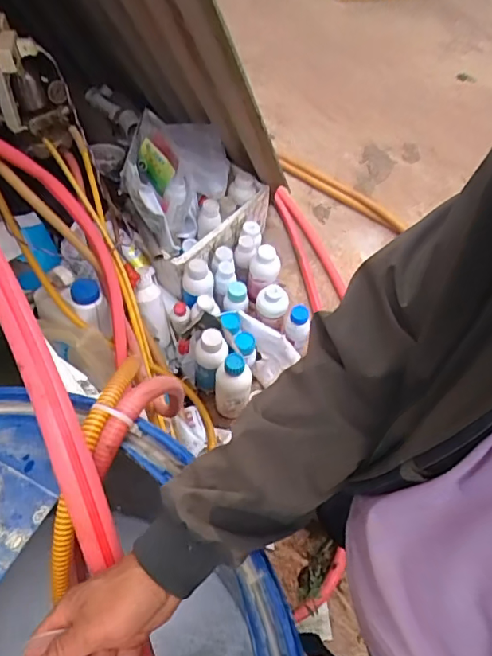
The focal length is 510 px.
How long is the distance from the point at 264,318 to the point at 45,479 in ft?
3.268

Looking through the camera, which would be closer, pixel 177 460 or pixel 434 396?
pixel 434 396

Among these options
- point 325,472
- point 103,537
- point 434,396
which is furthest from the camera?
point 103,537

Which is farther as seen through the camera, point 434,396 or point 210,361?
point 210,361

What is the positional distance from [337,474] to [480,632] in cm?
13.9

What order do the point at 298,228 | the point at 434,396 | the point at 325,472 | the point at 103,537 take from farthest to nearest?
the point at 298,228
the point at 103,537
the point at 325,472
the point at 434,396

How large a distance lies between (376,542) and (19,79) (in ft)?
4.044

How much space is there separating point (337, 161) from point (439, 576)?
1.776 m

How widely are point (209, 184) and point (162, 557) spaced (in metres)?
1.220

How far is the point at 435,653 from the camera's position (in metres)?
0.309

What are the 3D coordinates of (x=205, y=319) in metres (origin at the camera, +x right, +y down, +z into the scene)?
(-0.106, -0.022, 1.312)

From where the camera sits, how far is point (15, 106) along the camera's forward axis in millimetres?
1217

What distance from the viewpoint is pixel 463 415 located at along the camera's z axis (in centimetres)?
27.9

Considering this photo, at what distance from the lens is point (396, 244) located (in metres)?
0.370

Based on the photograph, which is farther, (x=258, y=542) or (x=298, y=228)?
(x=298, y=228)

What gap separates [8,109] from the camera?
1.213 m

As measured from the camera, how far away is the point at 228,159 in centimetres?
148.9

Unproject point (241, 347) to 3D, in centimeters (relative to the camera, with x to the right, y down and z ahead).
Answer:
(-1.1, 4.9, 128.4)

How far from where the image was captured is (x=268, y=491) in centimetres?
37.4

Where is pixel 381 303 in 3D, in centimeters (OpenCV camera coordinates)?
(9.3, -1.7, 34.7)

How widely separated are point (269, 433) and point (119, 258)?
0.991 m

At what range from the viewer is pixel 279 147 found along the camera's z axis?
74.92 inches

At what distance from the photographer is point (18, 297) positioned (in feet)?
1.598
